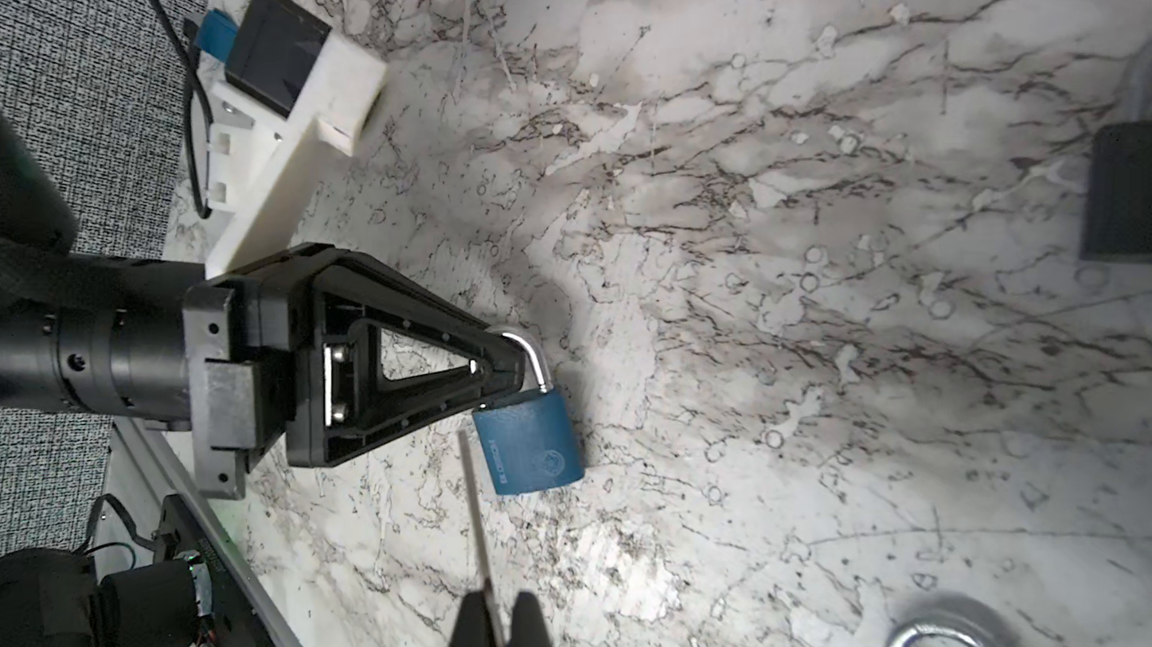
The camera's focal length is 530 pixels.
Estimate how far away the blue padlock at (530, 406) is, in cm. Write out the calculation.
Physical span ≈ 3.6 cm
Opposite edges: (475, 422), (563, 397)
Span in the image = √((563 − 475)² + (422 − 397)²) = 91 px
Distance = focal length × physical span ÷ span in the image = 530 × 3.6 ÷ 91 = 21.0 cm
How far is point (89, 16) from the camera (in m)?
0.527
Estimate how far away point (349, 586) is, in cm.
30.6
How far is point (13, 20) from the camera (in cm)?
49.3
